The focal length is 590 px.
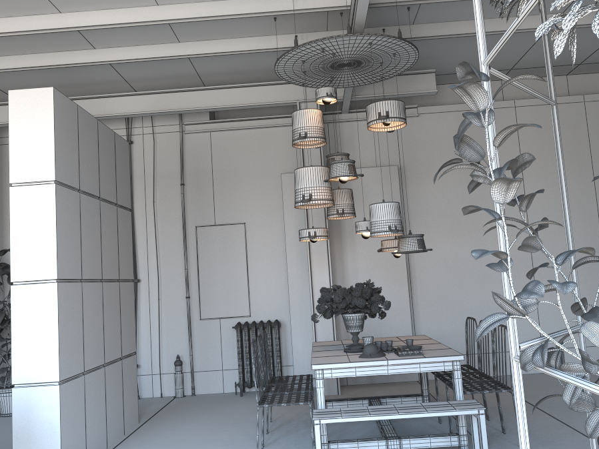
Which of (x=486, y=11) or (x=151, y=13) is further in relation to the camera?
(x=486, y=11)

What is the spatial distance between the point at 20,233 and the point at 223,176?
3.95 m

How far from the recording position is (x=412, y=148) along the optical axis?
8.52 m

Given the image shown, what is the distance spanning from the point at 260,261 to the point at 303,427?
9.55ft

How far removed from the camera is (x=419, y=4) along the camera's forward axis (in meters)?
6.30

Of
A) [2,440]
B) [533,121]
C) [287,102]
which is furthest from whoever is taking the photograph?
[533,121]

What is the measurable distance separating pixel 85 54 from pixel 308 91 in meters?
2.86

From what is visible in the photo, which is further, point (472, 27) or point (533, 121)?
point (533, 121)

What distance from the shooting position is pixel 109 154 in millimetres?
6287

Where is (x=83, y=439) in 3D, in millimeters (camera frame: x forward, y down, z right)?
(5162, 1870, -1873)

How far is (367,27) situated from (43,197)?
4.03 metres

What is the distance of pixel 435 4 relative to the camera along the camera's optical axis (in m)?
6.33

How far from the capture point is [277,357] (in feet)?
26.1

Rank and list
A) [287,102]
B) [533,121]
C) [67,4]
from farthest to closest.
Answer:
[533,121]
[287,102]
[67,4]

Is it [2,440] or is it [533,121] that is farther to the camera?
[533,121]

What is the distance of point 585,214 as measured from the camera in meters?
8.36

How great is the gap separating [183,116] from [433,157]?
146 inches

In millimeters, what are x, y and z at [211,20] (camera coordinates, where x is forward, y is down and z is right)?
(5993, -2080, -894)

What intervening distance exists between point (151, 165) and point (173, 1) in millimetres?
3202

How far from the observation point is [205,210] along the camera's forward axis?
336 inches

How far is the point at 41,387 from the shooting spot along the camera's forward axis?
4.76 metres

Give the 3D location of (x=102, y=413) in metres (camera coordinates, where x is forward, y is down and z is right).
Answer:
(5.63, 1.79, -1.87)

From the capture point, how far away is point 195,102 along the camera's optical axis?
8021 mm
